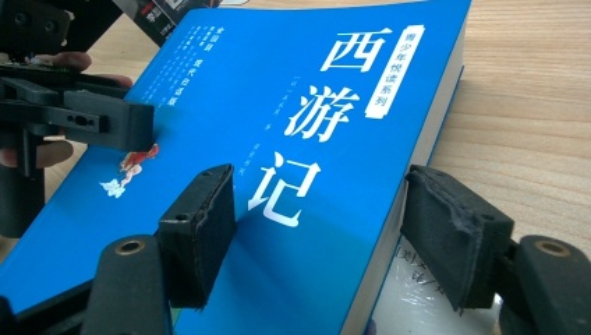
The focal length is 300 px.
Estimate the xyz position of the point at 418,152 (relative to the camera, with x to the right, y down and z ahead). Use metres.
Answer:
(0.036, -0.004, 0.088)

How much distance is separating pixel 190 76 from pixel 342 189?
11.9cm

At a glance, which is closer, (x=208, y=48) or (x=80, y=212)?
(x=80, y=212)

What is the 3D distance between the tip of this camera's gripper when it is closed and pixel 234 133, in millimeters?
38

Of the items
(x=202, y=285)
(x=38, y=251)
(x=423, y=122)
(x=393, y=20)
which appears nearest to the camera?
(x=202, y=285)

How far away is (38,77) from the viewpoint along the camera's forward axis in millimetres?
168

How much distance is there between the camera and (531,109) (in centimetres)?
12.4

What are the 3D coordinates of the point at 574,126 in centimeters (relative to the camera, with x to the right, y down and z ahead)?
(10.6, -1.5, 11.4)

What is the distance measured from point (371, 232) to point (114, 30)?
519mm

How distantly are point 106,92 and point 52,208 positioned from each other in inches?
3.23

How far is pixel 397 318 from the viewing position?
9.6 cm

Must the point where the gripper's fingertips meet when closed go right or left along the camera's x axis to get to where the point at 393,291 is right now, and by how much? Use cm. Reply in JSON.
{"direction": "right", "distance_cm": 2.2}

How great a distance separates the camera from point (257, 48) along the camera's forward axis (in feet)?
0.49

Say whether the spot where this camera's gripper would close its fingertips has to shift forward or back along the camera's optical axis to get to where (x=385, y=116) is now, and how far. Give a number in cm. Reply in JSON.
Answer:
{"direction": "back", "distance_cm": 2.1}

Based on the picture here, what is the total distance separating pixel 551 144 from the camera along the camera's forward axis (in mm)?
115

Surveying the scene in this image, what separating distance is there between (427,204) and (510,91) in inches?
3.62

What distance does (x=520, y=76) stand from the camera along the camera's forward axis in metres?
0.13

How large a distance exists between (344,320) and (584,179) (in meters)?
0.10

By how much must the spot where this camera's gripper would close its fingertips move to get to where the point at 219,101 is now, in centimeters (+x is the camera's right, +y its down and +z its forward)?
(-4.3, -3.6, 2.5)

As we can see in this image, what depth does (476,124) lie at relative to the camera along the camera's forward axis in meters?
0.13

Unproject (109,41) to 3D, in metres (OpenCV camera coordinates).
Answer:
(-0.265, -0.180, 0.430)

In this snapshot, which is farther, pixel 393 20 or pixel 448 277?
pixel 393 20

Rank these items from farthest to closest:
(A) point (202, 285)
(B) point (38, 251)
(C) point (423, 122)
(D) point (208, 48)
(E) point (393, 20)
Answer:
(D) point (208, 48) > (B) point (38, 251) > (E) point (393, 20) > (C) point (423, 122) > (A) point (202, 285)

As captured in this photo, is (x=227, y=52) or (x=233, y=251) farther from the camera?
(x=227, y=52)

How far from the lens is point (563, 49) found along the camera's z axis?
0.13 m

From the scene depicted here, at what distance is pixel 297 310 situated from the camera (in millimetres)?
74
